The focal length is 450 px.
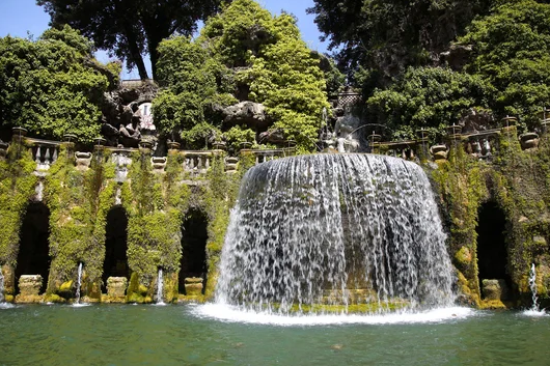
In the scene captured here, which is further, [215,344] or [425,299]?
[425,299]

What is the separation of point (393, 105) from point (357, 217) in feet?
39.3

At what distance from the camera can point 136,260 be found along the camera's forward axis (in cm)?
1465

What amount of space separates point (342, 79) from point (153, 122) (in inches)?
462

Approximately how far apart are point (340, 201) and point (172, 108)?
14419 millimetres

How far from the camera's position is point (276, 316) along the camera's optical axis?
10.7 m

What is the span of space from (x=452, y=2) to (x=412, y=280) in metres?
16.9

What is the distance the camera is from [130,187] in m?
15.4

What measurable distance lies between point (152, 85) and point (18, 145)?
1428 centimetres

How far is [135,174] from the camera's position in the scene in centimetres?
1553

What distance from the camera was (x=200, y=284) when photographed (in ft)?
49.3

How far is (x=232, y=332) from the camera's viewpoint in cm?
854

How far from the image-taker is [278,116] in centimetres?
2373

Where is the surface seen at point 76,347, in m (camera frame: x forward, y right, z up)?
(7.09, -3.13, -2.60)

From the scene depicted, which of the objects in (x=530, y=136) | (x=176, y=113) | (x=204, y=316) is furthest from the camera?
(x=176, y=113)

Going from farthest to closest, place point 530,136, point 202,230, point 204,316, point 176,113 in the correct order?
1. point 176,113
2. point 202,230
3. point 530,136
4. point 204,316

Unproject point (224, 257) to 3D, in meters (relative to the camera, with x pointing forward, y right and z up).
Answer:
(13.88, -1.55, -2.30)

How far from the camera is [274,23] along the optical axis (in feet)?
87.9

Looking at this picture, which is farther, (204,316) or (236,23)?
(236,23)

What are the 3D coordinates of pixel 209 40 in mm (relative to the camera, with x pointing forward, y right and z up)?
(27313, -3966, 8554)

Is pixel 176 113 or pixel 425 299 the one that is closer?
pixel 425 299

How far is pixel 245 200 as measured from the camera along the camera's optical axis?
1338 cm

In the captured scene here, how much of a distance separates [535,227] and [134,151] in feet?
41.8
